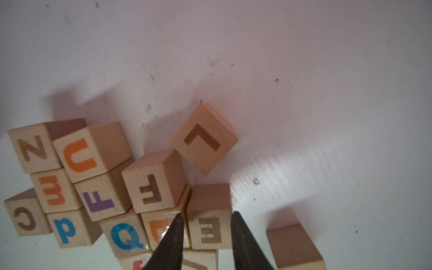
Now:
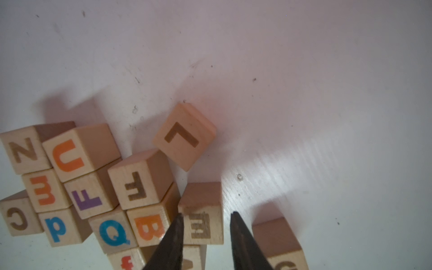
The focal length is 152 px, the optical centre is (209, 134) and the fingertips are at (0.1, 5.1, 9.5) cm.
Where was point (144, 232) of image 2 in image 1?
[158, 236]
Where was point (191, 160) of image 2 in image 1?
[211, 164]
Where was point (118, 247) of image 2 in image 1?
[131, 251]
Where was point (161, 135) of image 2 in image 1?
[180, 137]
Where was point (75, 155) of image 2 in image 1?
[88, 155]
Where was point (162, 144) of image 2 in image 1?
[181, 146]
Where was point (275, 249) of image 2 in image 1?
[293, 257]
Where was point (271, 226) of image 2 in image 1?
[287, 232]
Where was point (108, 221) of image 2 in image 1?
[121, 224]
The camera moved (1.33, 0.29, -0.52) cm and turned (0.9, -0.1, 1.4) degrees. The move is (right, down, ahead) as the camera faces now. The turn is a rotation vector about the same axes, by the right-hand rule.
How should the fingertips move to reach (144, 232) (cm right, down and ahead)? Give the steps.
In image 1: (158, 236)
Lens distortion: small
Without the rotation = (158, 236) rotated by (-0.9, 0.1, -1.4) degrees = (160, 241)
Disparity in x = 160 - 144 = 16 px
Pixels from centre = 160 - 209 = -49 px
Depth = (focal length * move right - pixels from centre * move ahead) / disparity = (152 * 1.33 - (-49) * (-0.52)) / 16 = (202.16 - 25.48) / 16 = 176.68 / 16 = 11.0 cm
Right of the camera ~ -4.7 cm
Down from the camera ~ 6.6 cm
From the fingertips = (right, down, depth) - fingertips = (-4.7, 6.6, 11.0) - (0.1, 5.1, 9.5) = (-4.8, 1.5, 1.5) cm
Is that point where the fingertips would close? no
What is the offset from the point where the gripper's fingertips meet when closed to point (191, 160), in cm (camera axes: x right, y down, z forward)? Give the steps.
In image 1: (211, 164)
Lens distortion: small
Without the rotation = (211, 164) rotated by (-0.9, 0.1, -1.4) degrees = (212, 166)
Disparity in x = 212 - 191 = 21 px
Pixels from centre = 212 - 209 = 3 px
Depth = (focal length * move right - pixels from centre * move ahead) / disparity = (152 * 1.33 - 3 * (-0.52)) / 21 = (202.16 - (-1.56)) / 21 = 203.72 / 21 = 9.7 cm
Right of the camera ~ -1.2 cm
Down from the camera ~ 1.5 cm
From the fingertips = (right, down, depth) - fingertips = (-1.2, 1.5, 9.7) - (0.1, 5.1, 9.5) = (-1.3, -3.6, 0.2) cm
Is that point where the fingertips would close? no
